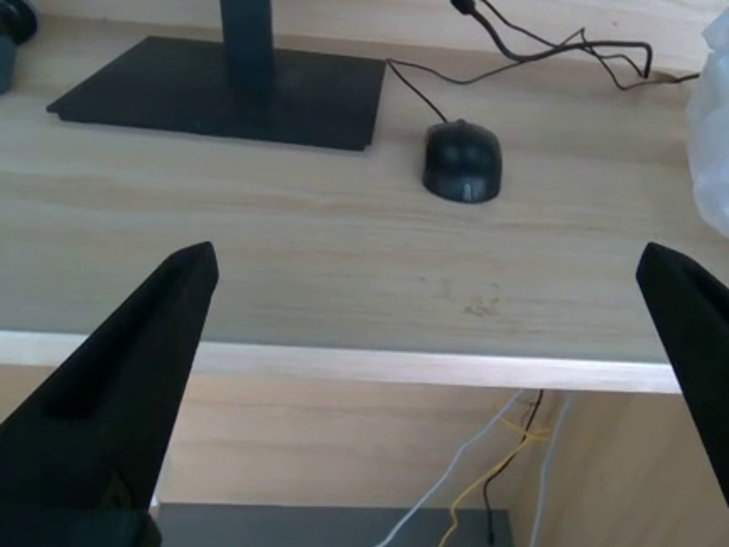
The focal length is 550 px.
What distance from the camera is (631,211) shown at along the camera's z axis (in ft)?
1.074

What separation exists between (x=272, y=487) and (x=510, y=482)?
444 mm

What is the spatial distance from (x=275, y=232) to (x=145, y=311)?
180 millimetres

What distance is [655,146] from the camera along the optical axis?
0.414 meters

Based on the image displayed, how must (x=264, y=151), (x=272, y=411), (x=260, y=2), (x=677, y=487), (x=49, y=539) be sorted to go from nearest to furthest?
(x=49, y=539), (x=264, y=151), (x=260, y=2), (x=677, y=487), (x=272, y=411)

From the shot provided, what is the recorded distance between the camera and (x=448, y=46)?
591mm

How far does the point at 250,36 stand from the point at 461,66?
218 mm

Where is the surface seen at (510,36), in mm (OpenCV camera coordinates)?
(161, -258, 586)

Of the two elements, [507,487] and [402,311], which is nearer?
[402,311]

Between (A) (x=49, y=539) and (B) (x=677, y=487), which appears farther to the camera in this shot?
(B) (x=677, y=487)

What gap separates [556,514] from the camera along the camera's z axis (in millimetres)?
853

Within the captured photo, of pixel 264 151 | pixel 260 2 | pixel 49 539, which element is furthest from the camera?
pixel 260 2

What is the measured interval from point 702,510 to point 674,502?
0.045 meters

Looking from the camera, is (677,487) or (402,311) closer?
(402,311)

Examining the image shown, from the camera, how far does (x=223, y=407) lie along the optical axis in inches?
35.20

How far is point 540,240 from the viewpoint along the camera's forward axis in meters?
0.295

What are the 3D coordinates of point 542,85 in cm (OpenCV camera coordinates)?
(17.1, -17.9, 50.9)

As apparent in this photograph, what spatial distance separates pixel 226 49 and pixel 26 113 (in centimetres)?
14.7

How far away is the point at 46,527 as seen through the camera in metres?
0.064

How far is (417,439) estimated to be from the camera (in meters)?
0.937

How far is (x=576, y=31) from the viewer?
1.953 ft

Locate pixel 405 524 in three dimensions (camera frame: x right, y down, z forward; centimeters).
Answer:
(8.2, 47.4, 101.6)

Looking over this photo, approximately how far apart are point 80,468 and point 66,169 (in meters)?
0.284
